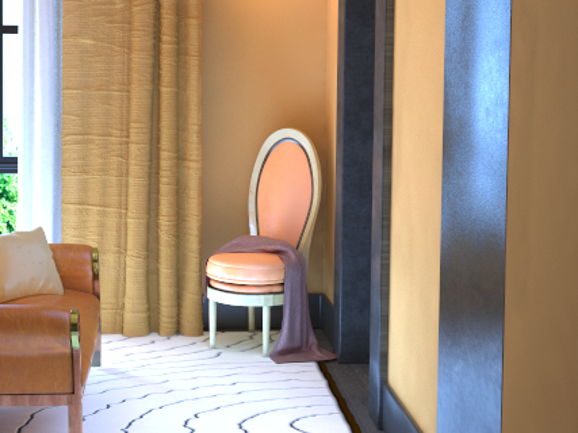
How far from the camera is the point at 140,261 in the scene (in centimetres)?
651

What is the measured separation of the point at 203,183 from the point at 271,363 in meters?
1.20

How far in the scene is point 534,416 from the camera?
7.81ft

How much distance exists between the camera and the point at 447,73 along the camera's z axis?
3.03 m

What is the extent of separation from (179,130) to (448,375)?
3.72 metres

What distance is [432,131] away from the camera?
4183 mm

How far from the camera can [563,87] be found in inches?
85.6

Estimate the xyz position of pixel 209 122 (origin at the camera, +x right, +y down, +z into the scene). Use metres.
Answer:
(-0.45, -0.53, 6.68)

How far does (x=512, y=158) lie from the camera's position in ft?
8.19

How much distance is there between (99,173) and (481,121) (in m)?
4.06

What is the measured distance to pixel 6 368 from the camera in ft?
14.5

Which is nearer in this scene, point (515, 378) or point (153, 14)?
point (515, 378)

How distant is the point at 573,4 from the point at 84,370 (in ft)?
9.54

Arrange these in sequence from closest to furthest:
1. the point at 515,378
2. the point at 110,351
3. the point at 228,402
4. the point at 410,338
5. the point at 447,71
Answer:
the point at 515,378 < the point at 447,71 < the point at 410,338 < the point at 228,402 < the point at 110,351

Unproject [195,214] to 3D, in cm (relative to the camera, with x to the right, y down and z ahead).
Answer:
(-51, -1, 654)

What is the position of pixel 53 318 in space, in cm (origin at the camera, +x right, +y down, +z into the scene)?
(-85, 37, 438)

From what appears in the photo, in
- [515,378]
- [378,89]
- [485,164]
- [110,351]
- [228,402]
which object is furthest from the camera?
[110,351]

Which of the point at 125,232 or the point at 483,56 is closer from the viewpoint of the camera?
the point at 483,56

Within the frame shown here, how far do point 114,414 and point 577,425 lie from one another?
10.8 ft

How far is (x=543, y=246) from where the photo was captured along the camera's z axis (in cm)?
230

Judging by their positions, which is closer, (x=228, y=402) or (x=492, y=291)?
(x=492, y=291)

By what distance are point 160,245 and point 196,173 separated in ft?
1.44

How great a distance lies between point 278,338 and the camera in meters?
6.57
